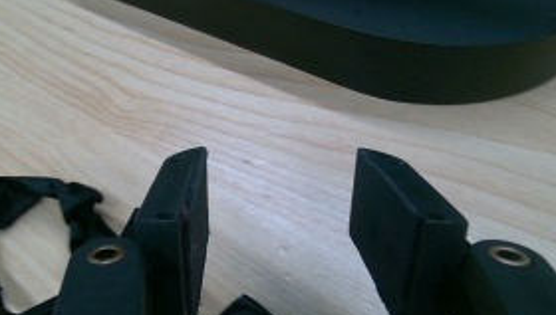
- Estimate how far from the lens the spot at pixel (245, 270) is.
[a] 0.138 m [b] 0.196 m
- [a]
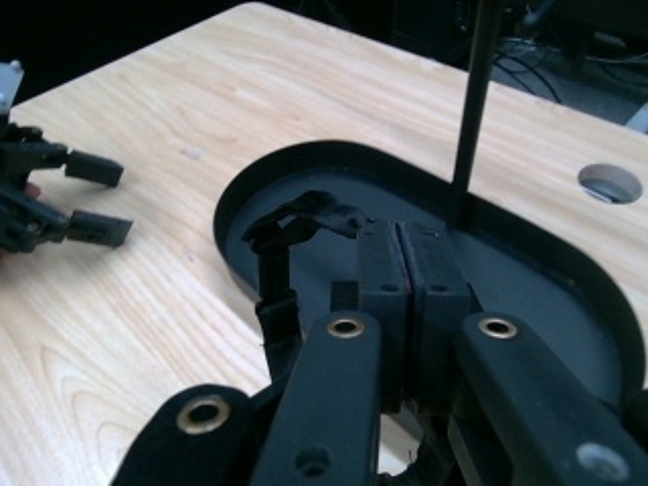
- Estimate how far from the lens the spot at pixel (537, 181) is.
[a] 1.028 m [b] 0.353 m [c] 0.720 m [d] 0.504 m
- [b]
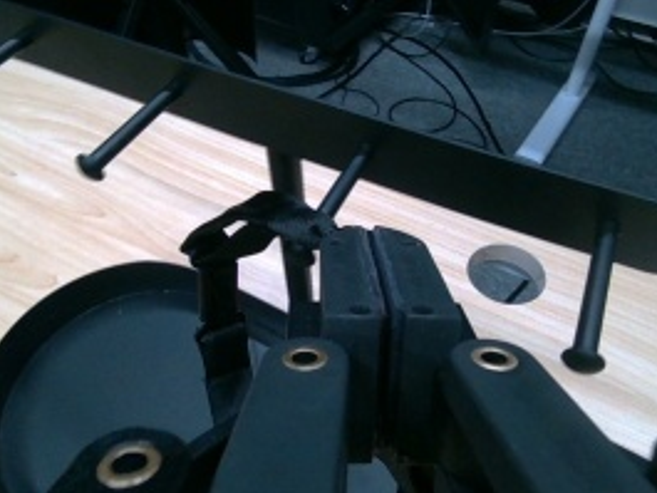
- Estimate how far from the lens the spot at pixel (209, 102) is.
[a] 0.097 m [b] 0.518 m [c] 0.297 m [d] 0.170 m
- [d]
